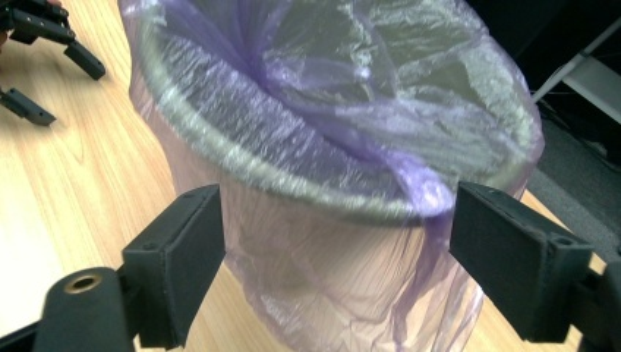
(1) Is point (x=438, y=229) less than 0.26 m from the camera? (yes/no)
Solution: yes
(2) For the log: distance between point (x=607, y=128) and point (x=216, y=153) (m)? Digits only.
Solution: 2.22
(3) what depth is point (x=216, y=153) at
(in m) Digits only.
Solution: 0.12
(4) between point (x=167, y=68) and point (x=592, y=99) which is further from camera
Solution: point (x=592, y=99)
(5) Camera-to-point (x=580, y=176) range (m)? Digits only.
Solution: 1.57
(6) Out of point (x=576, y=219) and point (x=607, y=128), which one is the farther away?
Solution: point (x=607, y=128)
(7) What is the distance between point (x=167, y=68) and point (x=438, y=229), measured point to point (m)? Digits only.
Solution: 0.13
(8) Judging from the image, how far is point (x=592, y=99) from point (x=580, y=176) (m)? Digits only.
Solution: 0.37
